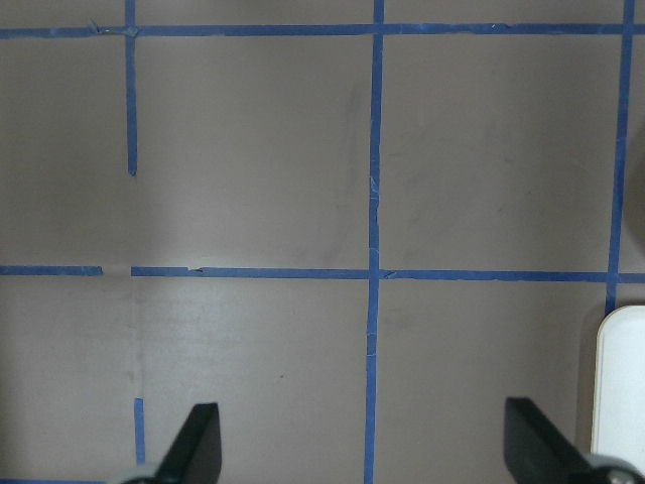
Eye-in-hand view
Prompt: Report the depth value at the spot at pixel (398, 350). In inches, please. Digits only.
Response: 19.0

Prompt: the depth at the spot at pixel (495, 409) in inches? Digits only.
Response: 19.1

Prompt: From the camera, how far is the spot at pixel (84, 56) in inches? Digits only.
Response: 18.2

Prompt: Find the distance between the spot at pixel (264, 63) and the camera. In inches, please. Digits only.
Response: 17.9

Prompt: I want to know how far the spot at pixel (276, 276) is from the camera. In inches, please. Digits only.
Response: 18.8

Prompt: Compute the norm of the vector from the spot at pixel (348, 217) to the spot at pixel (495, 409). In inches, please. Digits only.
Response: 9.9

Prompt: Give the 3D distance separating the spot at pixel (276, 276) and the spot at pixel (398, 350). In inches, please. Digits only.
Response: 5.8

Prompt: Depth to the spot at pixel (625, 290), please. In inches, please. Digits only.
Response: 18.3

